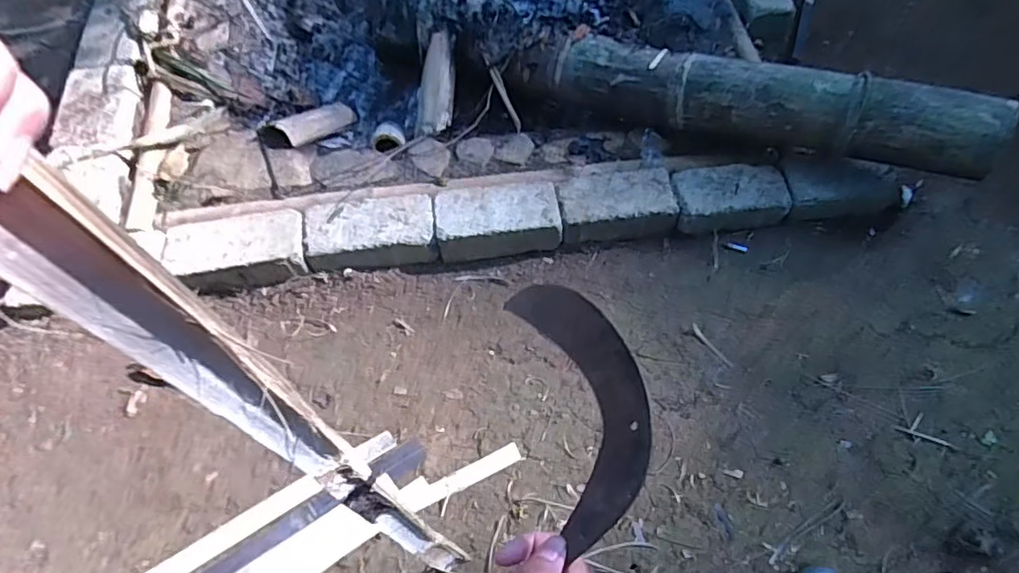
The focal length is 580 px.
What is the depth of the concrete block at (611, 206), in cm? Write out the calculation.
Edges: (561, 214), (677, 201)
Real size ≈ 20.9 cm
Size in the image = √((677 − 561)² + (214 − 201)²) = 117 px
Distance from the camera = focal length × real size / size in the image = 580 × 20.9 / 117 = 103.6 cm
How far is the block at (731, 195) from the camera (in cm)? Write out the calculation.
Edges: (678, 203), (788, 191)
Real size ≈ 20.3 cm
Size in the image = √((788 − 678)² + (203 − 191)²) = 111 px
Distance from the camera = focal length × real size / size in the image = 580 × 20.3 / 111 = 106.1 cm
